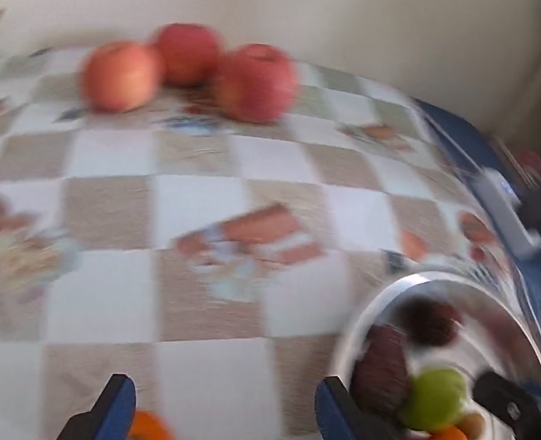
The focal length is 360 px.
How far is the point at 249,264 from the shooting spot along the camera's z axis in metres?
0.222

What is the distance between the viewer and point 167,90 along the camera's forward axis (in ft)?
1.093

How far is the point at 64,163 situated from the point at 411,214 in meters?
0.285

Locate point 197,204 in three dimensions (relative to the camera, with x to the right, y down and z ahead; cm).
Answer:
(-4.8, -1.1, 23.7)

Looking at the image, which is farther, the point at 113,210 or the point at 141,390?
the point at 113,210

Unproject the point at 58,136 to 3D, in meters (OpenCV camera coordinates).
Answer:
(-0.165, -0.075, 0.246)

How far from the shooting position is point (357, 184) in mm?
298

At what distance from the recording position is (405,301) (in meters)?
0.221

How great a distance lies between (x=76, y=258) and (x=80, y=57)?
283 mm

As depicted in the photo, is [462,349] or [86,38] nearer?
[462,349]

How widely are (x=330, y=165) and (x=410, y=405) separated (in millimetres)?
202

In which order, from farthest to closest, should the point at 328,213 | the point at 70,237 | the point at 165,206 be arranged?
the point at 328,213, the point at 165,206, the point at 70,237

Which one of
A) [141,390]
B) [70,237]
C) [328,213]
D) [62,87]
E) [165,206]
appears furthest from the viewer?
[62,87]

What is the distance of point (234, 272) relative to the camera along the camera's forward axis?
215 mm

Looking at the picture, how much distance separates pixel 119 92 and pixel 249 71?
109 millimetres

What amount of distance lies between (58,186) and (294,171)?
178 mm

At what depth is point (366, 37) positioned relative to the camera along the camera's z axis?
435mm

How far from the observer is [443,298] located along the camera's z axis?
0.779ft

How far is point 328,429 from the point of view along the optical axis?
9.1 cm

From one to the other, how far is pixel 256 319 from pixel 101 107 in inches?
8.61

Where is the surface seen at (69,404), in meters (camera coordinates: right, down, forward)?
(-0.099, 0.089, 0.139)

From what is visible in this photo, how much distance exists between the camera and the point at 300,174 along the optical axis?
0.936 ft

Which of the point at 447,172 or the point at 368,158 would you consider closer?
the point at 368,158
